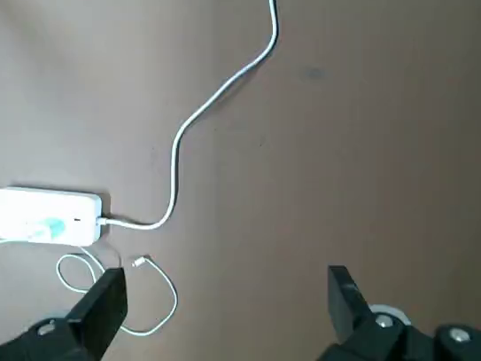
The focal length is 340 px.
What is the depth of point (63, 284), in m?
0.634
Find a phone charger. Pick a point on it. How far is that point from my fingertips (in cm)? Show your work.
Where the fingertips would meet: at (230, 269), depth ≈ 15.6 cm
Phone charger: at (32, 215), depth ≈ 59.5 cm
Ahead = object depth - fingertip depth = 59.5 - 15.6 = 43.9 cm
Right of the fingertips ≈ -37.1 cm
Down from the fingertips ≈ 6.0 cm
Distance = √(ahead² + right² + down²) = √(43.9² + (-37.1)² + 6.0²) = 57.8 cm
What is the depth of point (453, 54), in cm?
59.4
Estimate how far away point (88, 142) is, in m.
0.612
